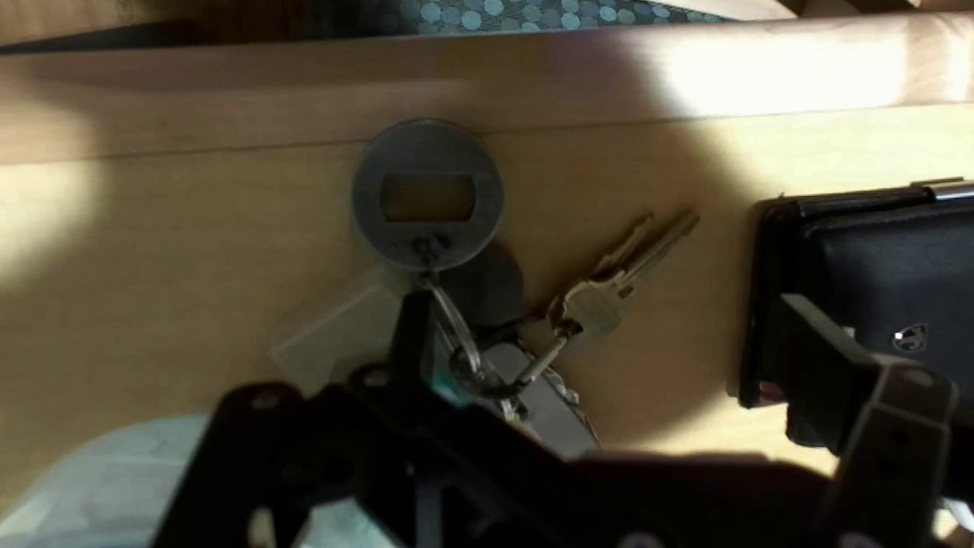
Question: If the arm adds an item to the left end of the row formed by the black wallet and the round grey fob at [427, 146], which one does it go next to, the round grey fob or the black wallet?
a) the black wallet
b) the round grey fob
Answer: b

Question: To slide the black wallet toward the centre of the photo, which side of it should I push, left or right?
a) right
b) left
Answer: a

